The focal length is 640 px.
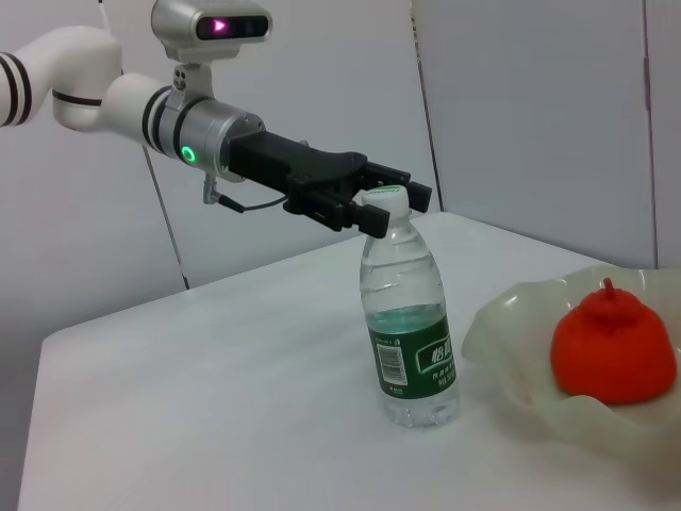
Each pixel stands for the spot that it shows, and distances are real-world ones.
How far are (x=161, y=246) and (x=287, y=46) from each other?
1.081 feet

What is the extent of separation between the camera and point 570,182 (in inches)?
28.78

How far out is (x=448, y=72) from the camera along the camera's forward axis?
2.913 feet

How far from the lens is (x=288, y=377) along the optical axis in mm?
610

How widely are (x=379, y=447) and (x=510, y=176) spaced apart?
18.37 inches

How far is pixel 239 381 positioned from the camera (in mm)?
620

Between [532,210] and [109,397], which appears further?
[532,210]

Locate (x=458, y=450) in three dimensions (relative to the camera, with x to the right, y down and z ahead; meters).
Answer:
(0.078, 0.137, 0.458)

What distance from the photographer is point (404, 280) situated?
1.482ft

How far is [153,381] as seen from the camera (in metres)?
0.659

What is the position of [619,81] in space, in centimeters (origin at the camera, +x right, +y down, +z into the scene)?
(26.1, -16.9, 62.4)

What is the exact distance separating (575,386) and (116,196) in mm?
652

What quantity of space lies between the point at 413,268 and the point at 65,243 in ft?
1.957

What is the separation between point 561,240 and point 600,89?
7.67 inches

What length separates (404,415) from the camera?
0.484 m

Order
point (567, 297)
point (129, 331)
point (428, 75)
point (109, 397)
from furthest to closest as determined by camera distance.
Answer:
point (428, 75), point (129, 331), point (109, 397), point (567, 297)

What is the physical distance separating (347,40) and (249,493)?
65.1 cm

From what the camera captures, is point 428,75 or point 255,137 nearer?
point 255,137

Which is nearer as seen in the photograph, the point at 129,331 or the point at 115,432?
the point at 115,432

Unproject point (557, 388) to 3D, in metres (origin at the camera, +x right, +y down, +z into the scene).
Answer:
(0.160, 0.100, 0.497)

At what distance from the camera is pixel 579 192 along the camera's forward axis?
2.372 feet

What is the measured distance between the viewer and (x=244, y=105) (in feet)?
2.914

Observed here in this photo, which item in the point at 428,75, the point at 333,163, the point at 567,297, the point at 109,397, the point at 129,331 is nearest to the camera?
the point at 333,163
